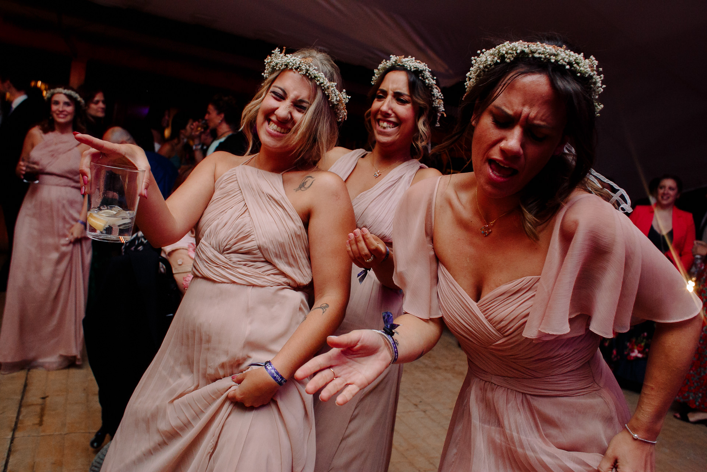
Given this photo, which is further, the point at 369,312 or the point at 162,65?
the point at 162,65

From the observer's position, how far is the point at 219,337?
5.12 feet

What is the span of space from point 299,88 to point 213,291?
808 mm

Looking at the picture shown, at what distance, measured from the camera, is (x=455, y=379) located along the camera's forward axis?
442cm

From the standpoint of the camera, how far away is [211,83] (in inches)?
245

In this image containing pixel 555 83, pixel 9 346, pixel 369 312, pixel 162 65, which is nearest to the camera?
pixel 555 83

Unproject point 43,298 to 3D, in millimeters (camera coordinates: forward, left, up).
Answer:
(3732, 2454, -491)

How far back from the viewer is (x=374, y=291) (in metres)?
2.03

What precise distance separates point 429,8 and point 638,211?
2928 mm

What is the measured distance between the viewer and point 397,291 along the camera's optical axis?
2.08 meters

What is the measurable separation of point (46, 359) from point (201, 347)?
2924 millimetres

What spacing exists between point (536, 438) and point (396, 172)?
1.31 meters

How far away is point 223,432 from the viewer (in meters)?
1.43

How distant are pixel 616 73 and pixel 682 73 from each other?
518 millimetres

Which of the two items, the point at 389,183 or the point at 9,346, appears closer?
the point at 389,183

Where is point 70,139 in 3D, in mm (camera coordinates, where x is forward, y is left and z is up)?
(3824, 2296, 778)

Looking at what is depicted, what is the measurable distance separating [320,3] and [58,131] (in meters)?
2.54

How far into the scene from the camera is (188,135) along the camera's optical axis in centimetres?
574

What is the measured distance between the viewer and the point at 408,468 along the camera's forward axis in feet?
9.31

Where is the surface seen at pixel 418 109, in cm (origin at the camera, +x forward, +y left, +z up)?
(231, -32, 62)

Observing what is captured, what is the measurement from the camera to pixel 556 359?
128 centimetres

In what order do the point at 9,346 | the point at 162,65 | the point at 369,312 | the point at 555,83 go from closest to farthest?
the point at 555,83 < the point at 369,312 < the point at 9,346 < the point at 162,65

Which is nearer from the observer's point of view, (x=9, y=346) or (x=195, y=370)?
(x=195, y=370)
